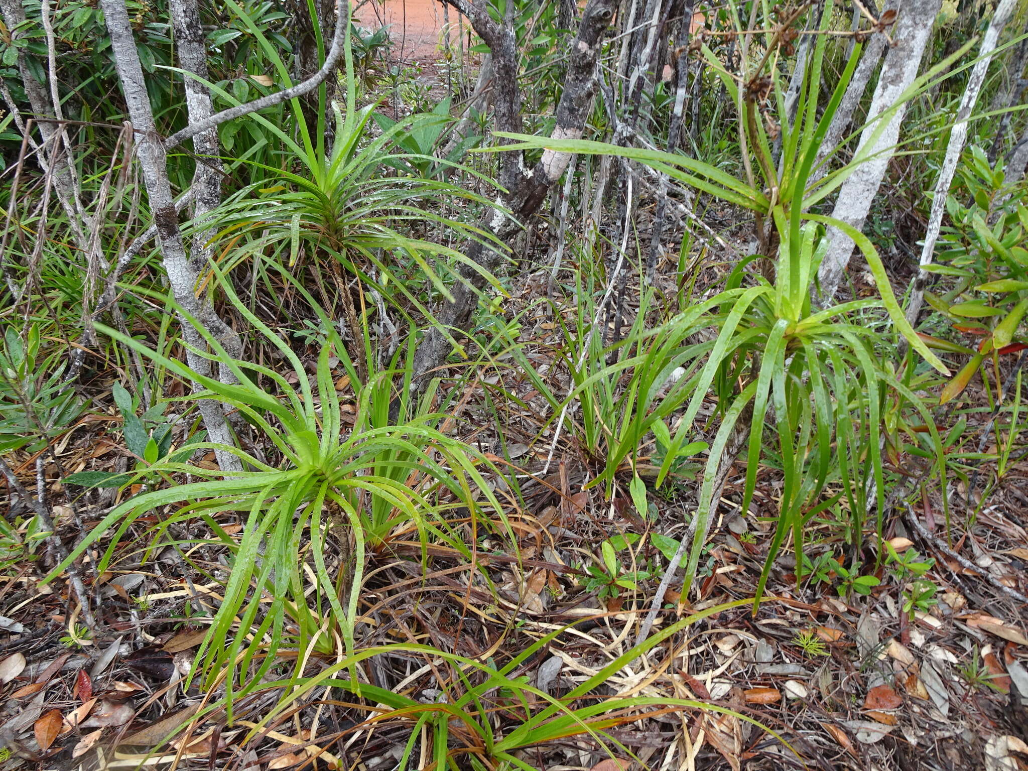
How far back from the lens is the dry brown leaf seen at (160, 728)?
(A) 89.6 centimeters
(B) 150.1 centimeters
(A) 89.6 centimeters
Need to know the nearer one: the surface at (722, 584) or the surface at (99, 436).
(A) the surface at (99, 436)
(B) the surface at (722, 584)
(B) the surface at (722, 584)
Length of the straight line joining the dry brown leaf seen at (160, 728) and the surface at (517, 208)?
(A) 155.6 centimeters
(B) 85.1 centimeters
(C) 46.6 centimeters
(B) 85.1 centimeters
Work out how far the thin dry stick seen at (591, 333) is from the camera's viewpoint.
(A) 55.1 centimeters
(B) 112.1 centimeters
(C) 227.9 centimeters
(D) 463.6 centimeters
(B) 112.1 centimeters
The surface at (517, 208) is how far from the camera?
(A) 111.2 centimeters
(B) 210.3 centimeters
(A) 111.2 centimeters
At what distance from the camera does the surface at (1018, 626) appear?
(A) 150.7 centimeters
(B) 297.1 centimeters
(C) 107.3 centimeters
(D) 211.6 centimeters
(C) 107.3 centimeters
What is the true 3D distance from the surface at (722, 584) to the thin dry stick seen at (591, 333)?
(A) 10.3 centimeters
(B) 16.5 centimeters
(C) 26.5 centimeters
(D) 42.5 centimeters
(D) 42.5 centimeters
